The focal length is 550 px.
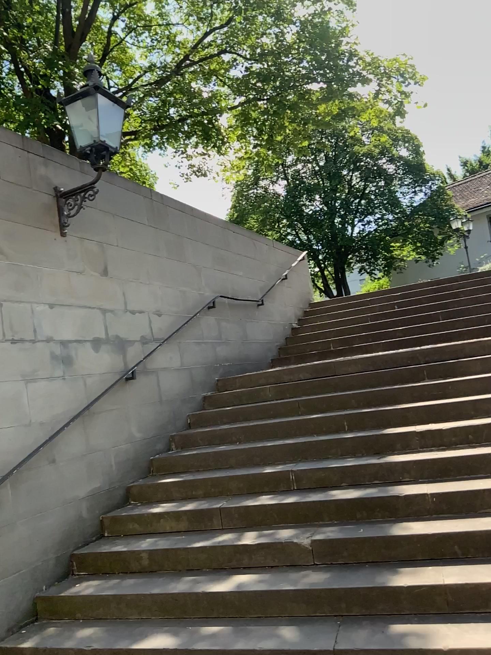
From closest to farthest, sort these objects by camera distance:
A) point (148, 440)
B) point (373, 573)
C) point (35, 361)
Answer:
point (373, 573), point (35, 361), point (148, 440)

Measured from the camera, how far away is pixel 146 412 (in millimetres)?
4863

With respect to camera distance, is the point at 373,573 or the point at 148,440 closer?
the point at 373,573

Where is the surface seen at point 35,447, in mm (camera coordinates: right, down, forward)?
(-1416, 821, 3666)

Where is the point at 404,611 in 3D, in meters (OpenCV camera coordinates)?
(0.81, 1.46, 2.79)

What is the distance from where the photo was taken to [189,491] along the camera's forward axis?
411 cm

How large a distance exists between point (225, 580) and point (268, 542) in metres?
0.38

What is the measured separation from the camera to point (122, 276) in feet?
16.3

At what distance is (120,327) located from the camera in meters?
4.79

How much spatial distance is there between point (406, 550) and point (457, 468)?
79 cm

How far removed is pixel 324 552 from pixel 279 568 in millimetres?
288

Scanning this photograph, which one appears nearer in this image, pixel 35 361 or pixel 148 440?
pixel 35 361

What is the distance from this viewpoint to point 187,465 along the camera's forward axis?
4.47 meters

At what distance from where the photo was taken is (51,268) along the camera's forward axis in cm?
416

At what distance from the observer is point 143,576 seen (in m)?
3.45

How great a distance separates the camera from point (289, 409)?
499 centimetres

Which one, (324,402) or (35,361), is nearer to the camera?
(35,361)

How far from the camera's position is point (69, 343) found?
4.16m

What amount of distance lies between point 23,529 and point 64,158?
9.36ft

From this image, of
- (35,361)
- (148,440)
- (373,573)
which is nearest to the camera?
(373,573)

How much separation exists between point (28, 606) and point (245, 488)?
62.3 inches

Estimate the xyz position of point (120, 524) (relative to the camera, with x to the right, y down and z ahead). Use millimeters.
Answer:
(-899, 1415, 3881)

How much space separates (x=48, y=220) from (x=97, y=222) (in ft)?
2.18
